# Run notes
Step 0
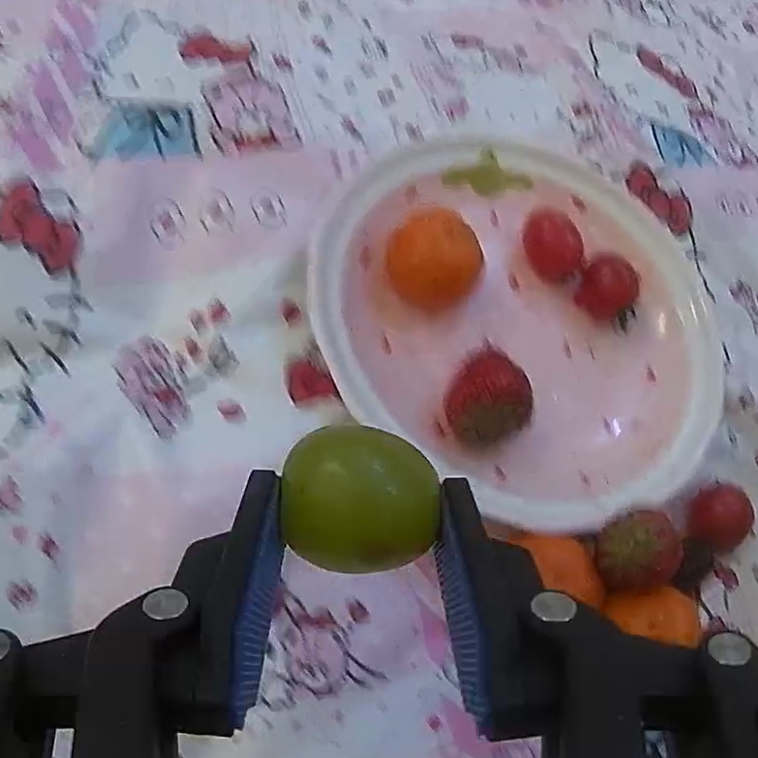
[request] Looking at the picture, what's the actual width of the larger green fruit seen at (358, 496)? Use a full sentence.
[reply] The span of the larger green fruit seen at (358, 496) from edge to edge is 3.0 centimeters.
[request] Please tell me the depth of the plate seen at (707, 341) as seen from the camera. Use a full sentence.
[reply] The plate seen at (707, 341) lies at roughly 25.6 centimeters from the camera.
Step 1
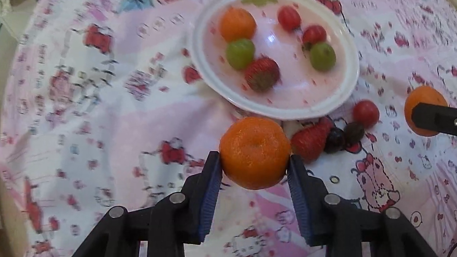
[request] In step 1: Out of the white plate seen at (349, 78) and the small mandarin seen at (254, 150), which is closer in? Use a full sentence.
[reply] Measured from the camera, the closer of the white plate seen at (349, 78) and the small mandarin seen at (254, 150) is the small mandarin.
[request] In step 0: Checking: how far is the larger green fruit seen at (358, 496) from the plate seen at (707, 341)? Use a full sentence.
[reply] The straight-line distance between the larger green fruit seen at (358, 496) and the plate seen at (707, 341) is 22.9 centimeters.
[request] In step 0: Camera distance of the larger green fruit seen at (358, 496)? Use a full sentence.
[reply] The depth of the larger green fruit seen at (358, 496) is 10.6 centimeters.
